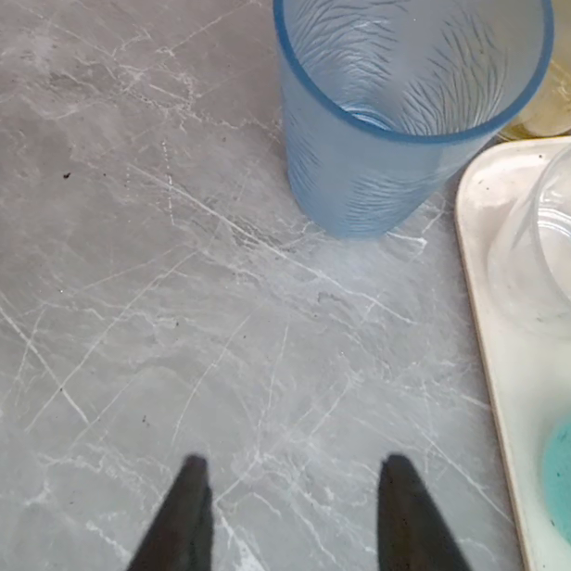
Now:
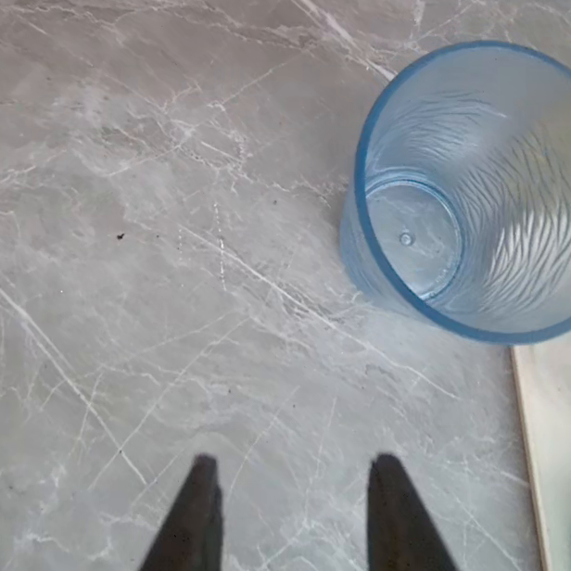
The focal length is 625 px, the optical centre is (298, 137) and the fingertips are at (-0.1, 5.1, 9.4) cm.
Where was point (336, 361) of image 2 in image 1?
[288, 290]
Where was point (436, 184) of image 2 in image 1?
[382, 116]
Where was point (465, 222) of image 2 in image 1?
[410, 139]
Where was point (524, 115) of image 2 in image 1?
out of view
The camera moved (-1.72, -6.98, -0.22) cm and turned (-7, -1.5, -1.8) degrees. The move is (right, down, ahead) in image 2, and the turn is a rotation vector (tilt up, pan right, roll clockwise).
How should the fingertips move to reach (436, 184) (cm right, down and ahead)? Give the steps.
In image 1: (382, 116)
Lens distortion: small
Corrected for the turn = (382, 116) rotated by (7, 1.5, 1.8) degrees = (402, 42)
Disparity in y = 42 - 184 = -142 px
Pixels from centre = 42 - 137 = -95 px
Depth = (focal length * move down - pixels from centre * move ahead) / disparity = (625 * (-6.98) - (-95) * (-0.22)) / (-142) = (-4362.5 - 20.9) / (-142) = -4383.4 / (-142) = 30.9 cm
Right of the camera = (x - centre x) * depth / focal length = (436 - 298) * 30.9 / 625 = 6.8 cm
Down from the camera = (y - centre y) * depth / focal length = (184 - 137) * 30.9 / 625 = 2.3 cm
From the fingertips = (right, down, depth) - fingertips = (6.8, 2.3, 30.9) - (-0.1, 5.1, 9.4) = (6.9, -2.8, 21.5) cm
If I closed now, would that point be between the fingertips? no
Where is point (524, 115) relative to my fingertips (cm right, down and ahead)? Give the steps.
In image 1: out of view, so can't triangulate
Depth ≈ 21.6 cm
Right of the camera = (x - centre x) * depth / focal length = (524 - 298) * 21.6 / 625 = 7.8 cm
Down from the camera = (y - centre y) * depth / focal length = (115 - 137) * 21.6 / 625 = -0.8 cm
From the fingertips = (right, down, depth) - fingertips = (7.8, -0.8, 21.6) - (-0.1, 5.1, 9.4) = (7.9, -5.9, 12.2) cm
If I closed now, would that point be between the fingertips? no
